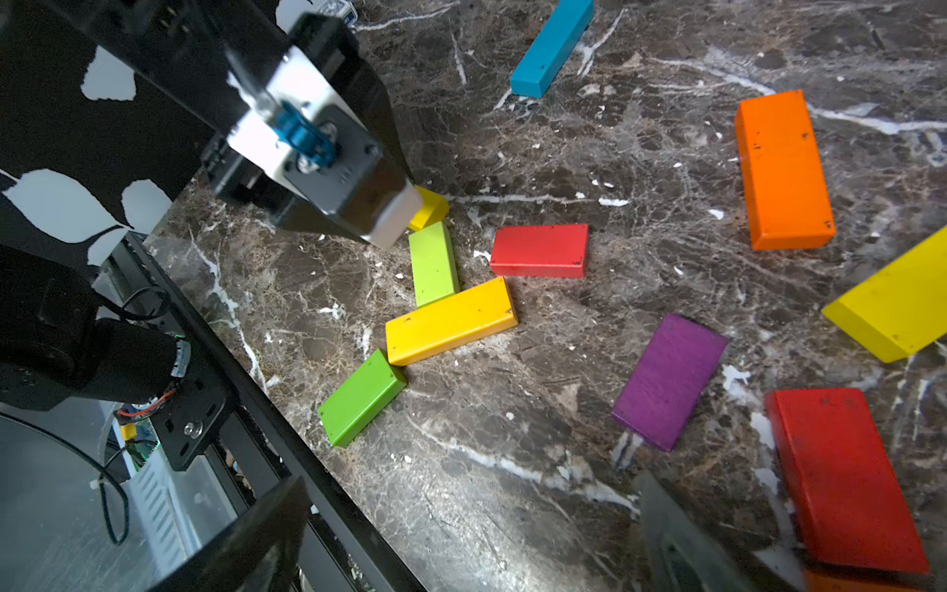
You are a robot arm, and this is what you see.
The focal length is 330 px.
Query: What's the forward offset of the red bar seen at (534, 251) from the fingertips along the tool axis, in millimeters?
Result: 143mm
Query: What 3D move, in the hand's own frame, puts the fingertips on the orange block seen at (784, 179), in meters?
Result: right by 0.165m, then up by 0.065m, then forward by 0.122m
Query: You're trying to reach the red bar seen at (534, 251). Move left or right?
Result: right
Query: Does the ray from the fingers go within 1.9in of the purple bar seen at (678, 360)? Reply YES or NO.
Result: NO
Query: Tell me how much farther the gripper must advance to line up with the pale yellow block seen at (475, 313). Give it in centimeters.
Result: 12.6cm
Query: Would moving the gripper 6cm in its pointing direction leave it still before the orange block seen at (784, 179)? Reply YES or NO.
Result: YES
